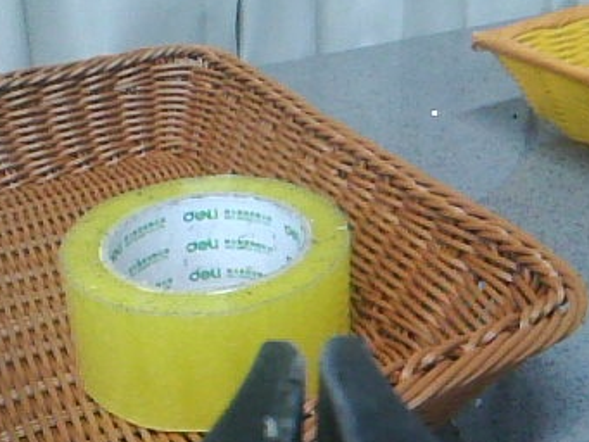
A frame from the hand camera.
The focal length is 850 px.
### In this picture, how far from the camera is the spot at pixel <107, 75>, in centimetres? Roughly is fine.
The depth is 50 centimetres.

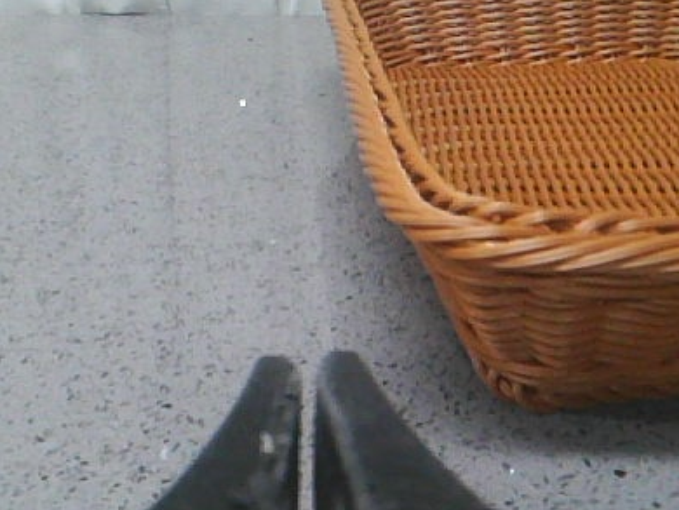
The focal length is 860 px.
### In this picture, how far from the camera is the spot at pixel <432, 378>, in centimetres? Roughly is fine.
The depth is 25 centimetres.

